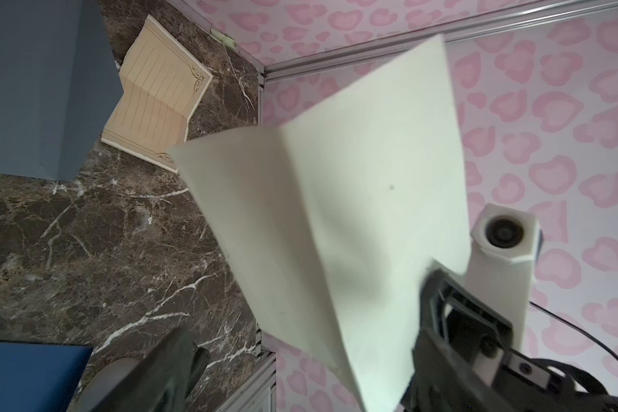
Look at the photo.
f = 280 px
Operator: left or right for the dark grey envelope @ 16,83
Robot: left
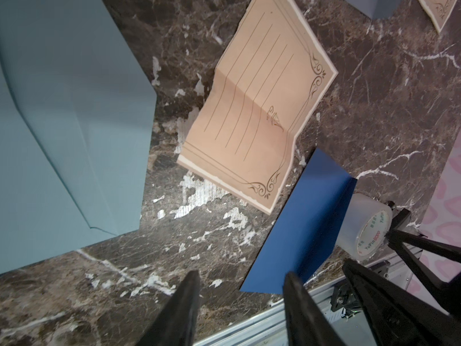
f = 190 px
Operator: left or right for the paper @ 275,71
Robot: right
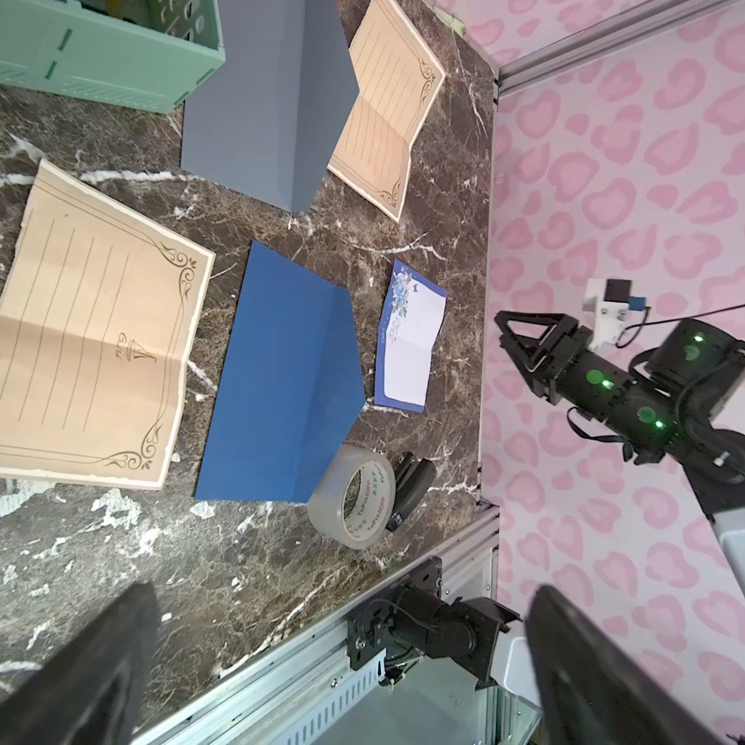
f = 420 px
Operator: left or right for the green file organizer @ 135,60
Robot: left
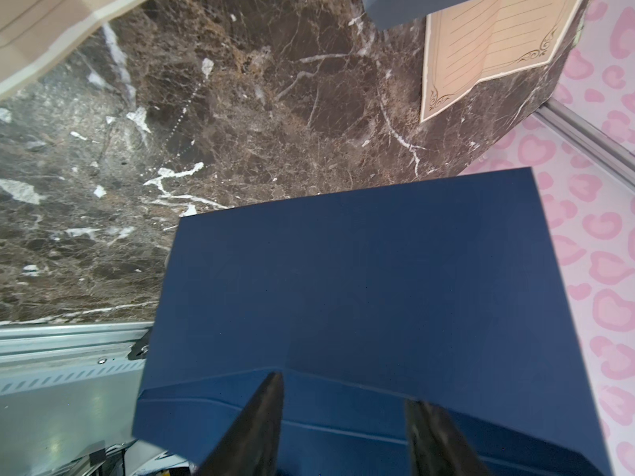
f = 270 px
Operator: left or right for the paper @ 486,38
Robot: right
